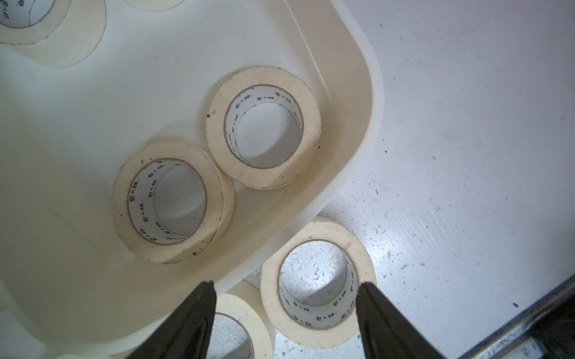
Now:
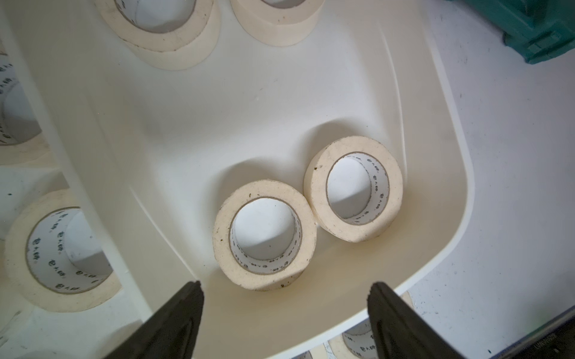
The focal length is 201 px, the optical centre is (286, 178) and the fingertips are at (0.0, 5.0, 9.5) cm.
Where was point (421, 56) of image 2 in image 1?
out of view
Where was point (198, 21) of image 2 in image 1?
[63, 4]
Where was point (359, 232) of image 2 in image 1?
[274, 175]
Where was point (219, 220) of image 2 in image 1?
[116, 194]
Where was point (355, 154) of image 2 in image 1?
[257, 90]
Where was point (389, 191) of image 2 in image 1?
[303, 120]
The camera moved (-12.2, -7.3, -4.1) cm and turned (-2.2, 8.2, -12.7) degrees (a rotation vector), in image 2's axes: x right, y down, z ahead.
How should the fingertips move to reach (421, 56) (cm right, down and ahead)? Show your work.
Same point in image 1: out of view, so can't triangulate
Depth ≈ 20.4 cm
Right of the camera ≈ 13.7 cm
Down from the camera ≈ -11.7 cm
From the fingertips = (right, down, depth) - fingertips = (13.7, -11.7, 20.4) - (0.0, 5.0, 9.5) = (13.7, -16.7, 10.9) cm
If I closed now, would that point be between the fingertips? no
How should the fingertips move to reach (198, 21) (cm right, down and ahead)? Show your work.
Same point in image 1: (63, 4)
Lens distortion: small
Corrected for the turn = (63, 4) rotated by (2.2, -8.2, 12.7) degrees = (33, -105)
Shift in x = 33 - 198 = -165 px
Pixels from centre = 33 - 286 = -253 px
Depth = (focal length · move right - pixels from centre · move ahead) / shift = (201 · (-12.2) - (-253) · (-4.1)) / (-165) = (-2452.2 - 1037.3) / (-165) = -3489.5 / (-165) = 21.1 cm
Right of the camera ≈ -9.4 cm
Down from the camera ≈ -15.5 cm
From the fingertips = (right, down, depth) - fingertips = (-9.4, -15.5, 21.1) - (0.0, 5.0, 9.5) = (-9.4, -20.5, 11.6) cm
If I closed now, would that point be between the fingertips? no
